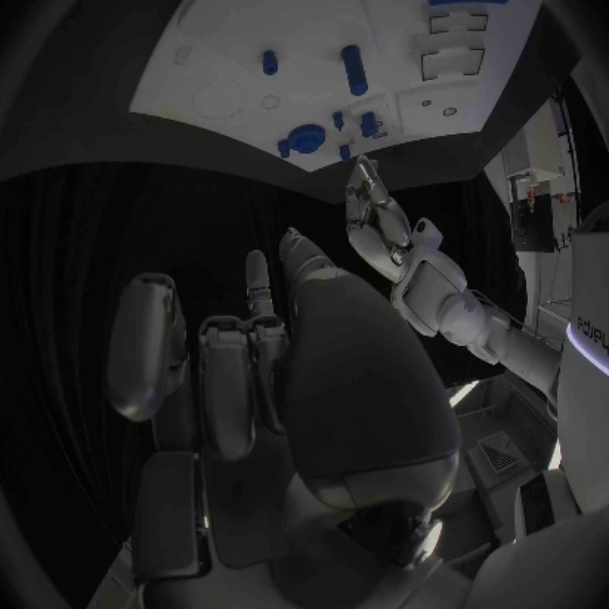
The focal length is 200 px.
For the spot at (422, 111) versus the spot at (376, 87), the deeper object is the spot at (422, 111).
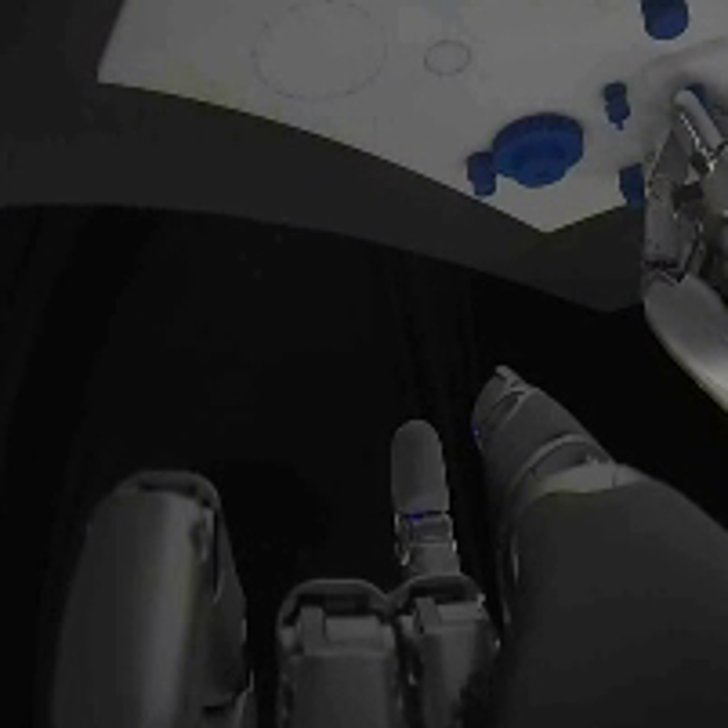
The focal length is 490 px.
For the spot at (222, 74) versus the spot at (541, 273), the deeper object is the spot at (541, 273).
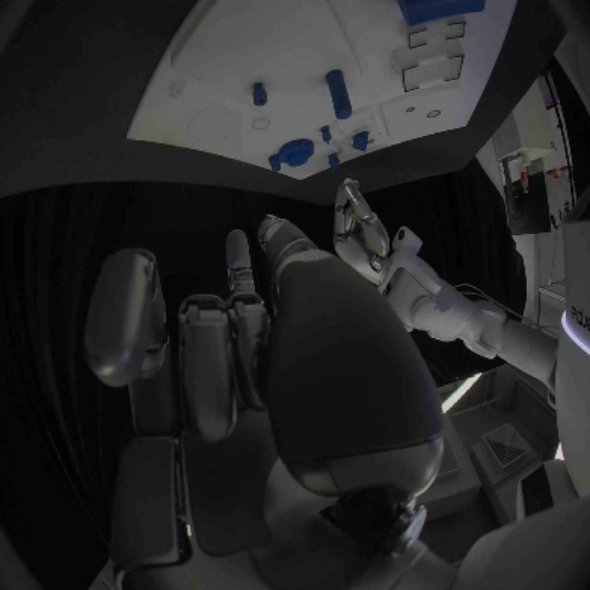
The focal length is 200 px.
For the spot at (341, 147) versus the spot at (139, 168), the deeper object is the spot at (341, 147).
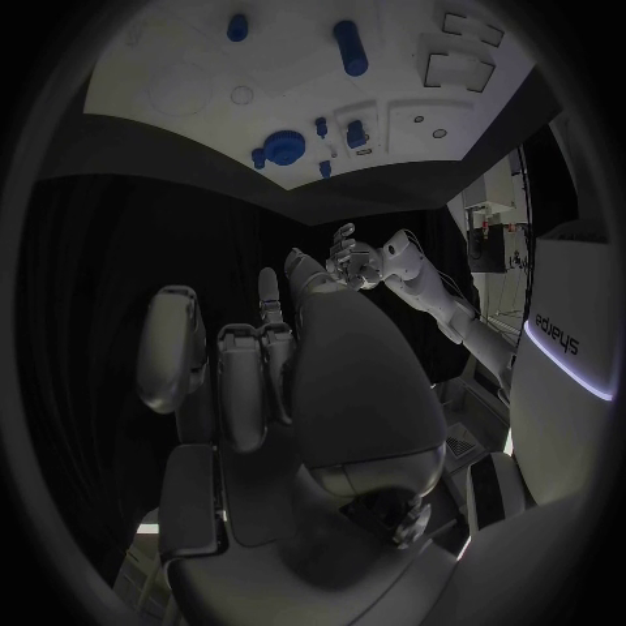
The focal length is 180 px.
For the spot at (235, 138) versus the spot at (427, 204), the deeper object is the spot at (427, 204).
